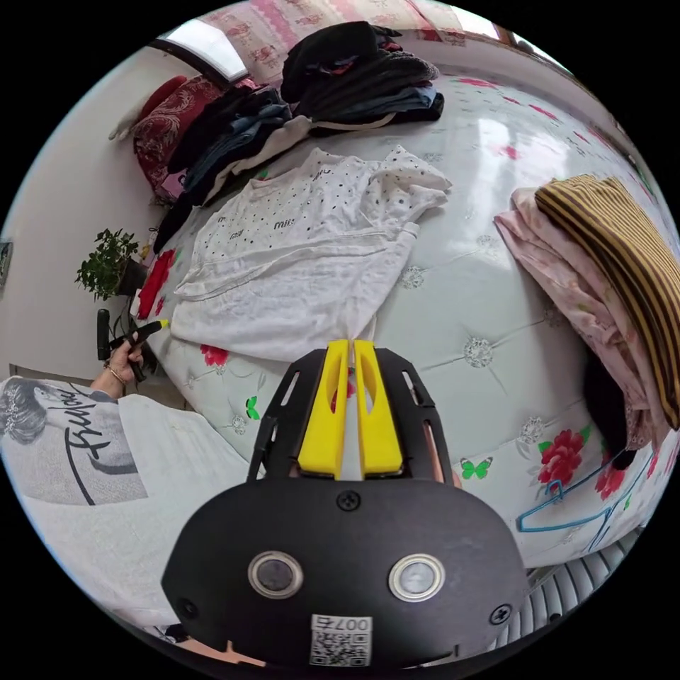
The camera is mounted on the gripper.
Prompt: Point (381, 200) vs point (428, 301): is the first one farther from the camera?
Response: yes

Prompt: What depth does the camera see point (235, 318) at? Tell me briefly.
Response: About 15.1 inches.

Prompt: Estimate the distance from the camera to point (506, 338). Tell me briefly.
Response: Around 7.9 inches.

Prompt: What's nearer the camera in this picture, point (302, 202) or point (484, 219)? Answer in a sentence.
Response: It looks like point (484, 219) is nearer.

Prompt: I want to know how far point (479, 448) is from the camera. Tell me briefly.
Response: 7.6 inches from the camera.

